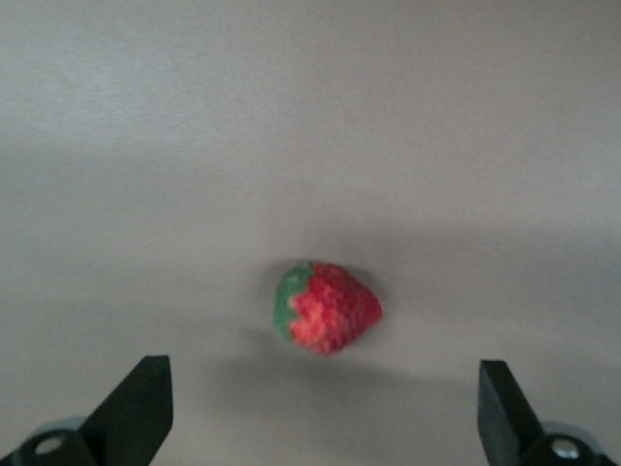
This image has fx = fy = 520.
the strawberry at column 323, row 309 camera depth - 18.1 centimetres
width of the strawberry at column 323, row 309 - 3.4 centimetres
